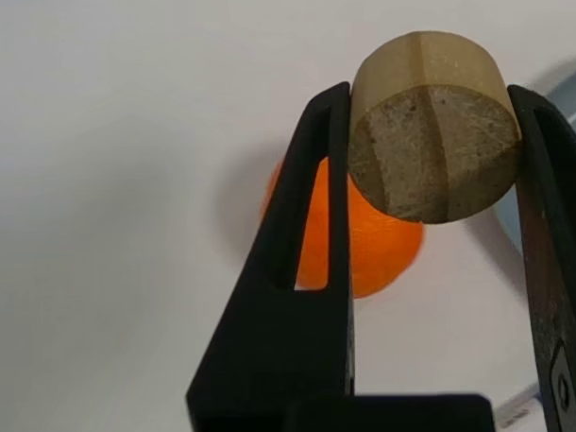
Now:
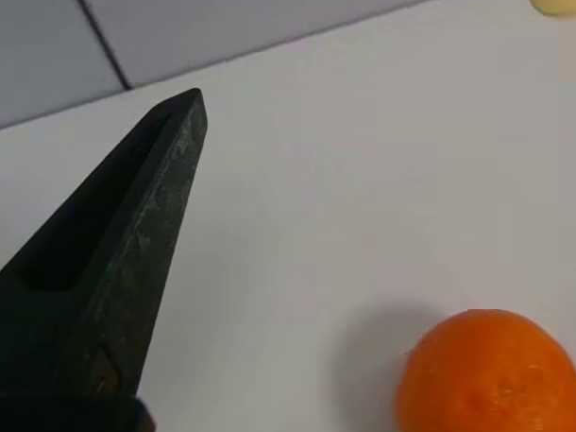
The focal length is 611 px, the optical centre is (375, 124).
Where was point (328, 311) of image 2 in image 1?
[202, 166]
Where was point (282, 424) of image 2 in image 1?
[185, 269]
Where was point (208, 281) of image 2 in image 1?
[86, 168]
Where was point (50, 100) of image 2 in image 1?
out of view
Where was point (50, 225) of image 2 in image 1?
on the gripper
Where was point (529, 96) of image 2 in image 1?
out of view
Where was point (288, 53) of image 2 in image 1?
out of view
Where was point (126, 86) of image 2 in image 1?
out of view
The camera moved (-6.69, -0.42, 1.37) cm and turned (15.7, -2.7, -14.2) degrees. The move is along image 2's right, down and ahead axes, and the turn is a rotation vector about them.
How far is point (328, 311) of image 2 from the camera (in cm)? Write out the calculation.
Match in image 1: (202, 166)
Lens distortion: small
With the camera's turn undone = (202, 166) rotated by (-15.7, 2.7, 14.2) degrees = (199, 295)
Shift in x = 199 − 328 = -129 px
Pixels from centre = 199 − 375 = -176 px
Depth = (focal length × move right − pixels from centre × move ahead) / shift = (611 × (-6.69) − (-176) × 1.37) / (-129) = (-4087.59 − (-241.12)) / (-129) = -3846.47 / (-129) = 29.8 cm
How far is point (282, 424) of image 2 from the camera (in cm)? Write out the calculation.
Match in image 1: (185, 269)
Lens distortion: small
With the camera's turn undone = (185, 269) rotated by (-15.7, 2.7, 14.2) degrees = (145, 403)
Shift in x = 145 − 282 = -137 px
Pixels from centre = 145 − 375 = -230 px
Depth = (focal length × move right − pixels from centre × move ahead) / shift = (611 × (-6.69) − (-230) × 1.37) / (-137) = (-4087.59 − (-315.1)) / (-137) = -3772.49 / (-137) = 27.5 cm
